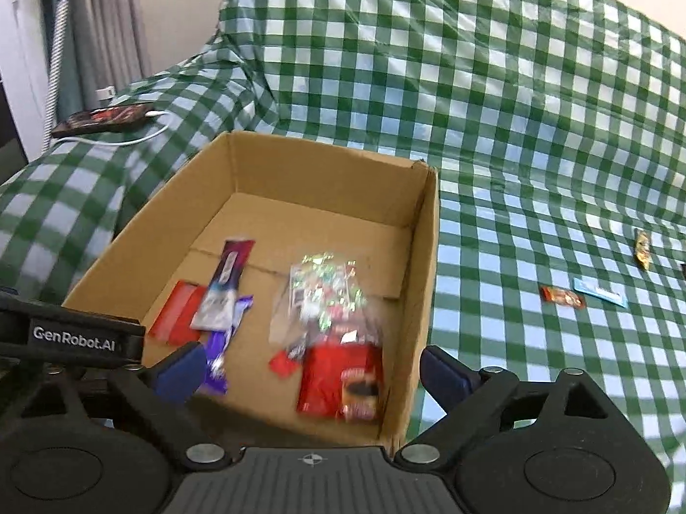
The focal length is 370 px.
Q: The red pouch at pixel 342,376 is where the cardboard box at pixel 302,198 needs to go. Does it have to move closer to the camera or farther from the camera?
A) closer
B) farther
A: A
Q: In the robot's view, is the red pouch narrower than 4 centimeters?
A) Yes
B) No
A: B
Q: Looking at this image, is the phone placed to the right or the left of the cardboard box at pixel 302,198?
A) right
B) left
A: B
